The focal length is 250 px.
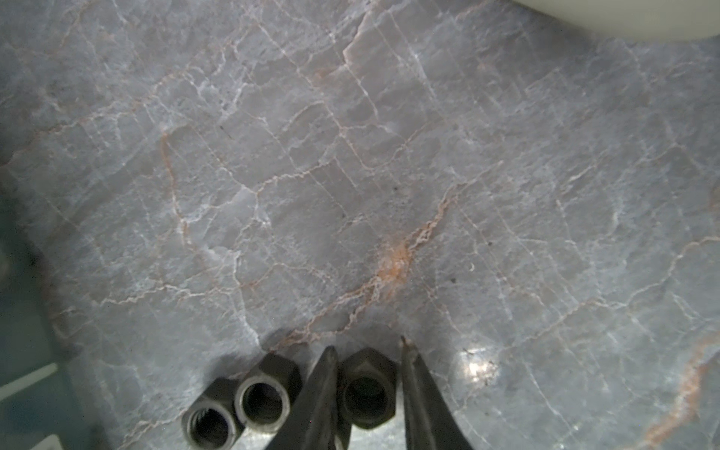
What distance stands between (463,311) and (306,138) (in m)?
0.08

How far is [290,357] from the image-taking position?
10.0 cm

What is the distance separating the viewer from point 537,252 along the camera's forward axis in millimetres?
92

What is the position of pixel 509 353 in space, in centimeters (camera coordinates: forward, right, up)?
(9.4, 5.2, -4.8)

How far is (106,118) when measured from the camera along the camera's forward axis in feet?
0.33

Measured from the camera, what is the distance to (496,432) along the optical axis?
0.315ft

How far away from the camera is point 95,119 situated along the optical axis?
101 millimetres

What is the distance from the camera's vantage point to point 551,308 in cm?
9.3

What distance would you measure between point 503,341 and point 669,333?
57mm

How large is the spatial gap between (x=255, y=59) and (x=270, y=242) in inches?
2.58

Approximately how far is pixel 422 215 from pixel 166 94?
0.11 m

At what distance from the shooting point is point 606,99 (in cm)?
8.8

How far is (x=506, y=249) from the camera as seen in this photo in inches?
3.65

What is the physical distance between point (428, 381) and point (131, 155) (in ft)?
0.44

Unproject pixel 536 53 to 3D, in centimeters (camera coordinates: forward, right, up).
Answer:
(8.9, 5.8, 5.3)

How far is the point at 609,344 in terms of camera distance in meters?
0.09

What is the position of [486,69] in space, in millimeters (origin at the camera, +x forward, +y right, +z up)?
(90, 42, 49)

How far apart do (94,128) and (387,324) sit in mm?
137
